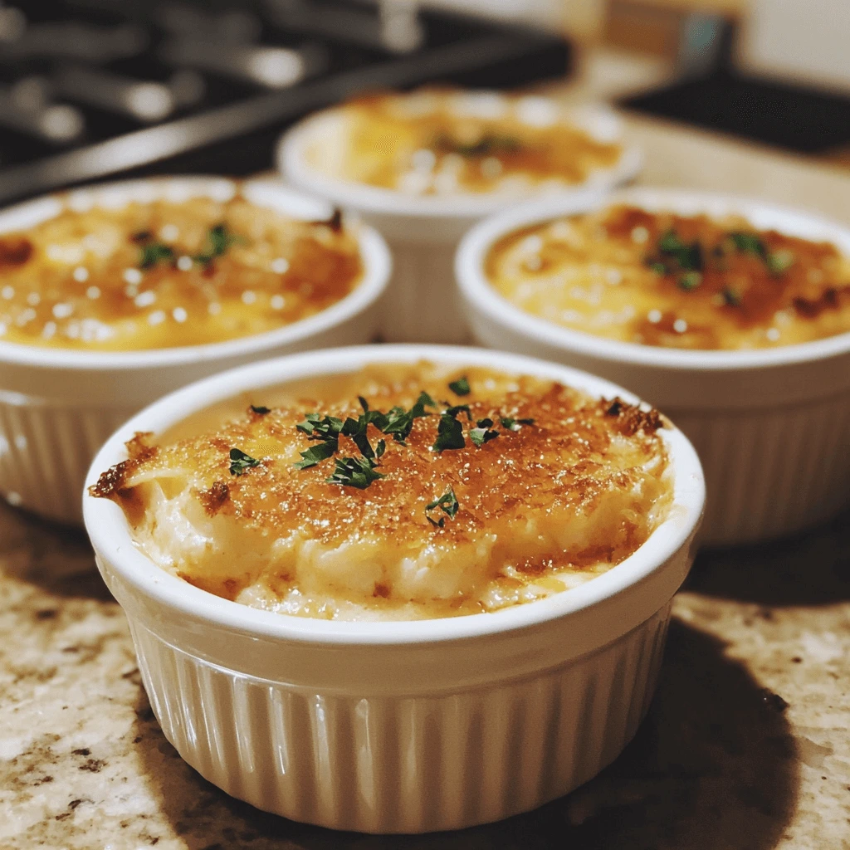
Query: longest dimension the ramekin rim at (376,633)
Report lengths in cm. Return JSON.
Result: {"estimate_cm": 10.0}
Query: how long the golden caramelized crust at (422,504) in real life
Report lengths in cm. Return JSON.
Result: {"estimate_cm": 9.6}
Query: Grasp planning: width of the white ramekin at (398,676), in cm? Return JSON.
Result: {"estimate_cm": 8.3}
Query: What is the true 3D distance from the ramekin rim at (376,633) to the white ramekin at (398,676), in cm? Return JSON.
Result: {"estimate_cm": 0.8}
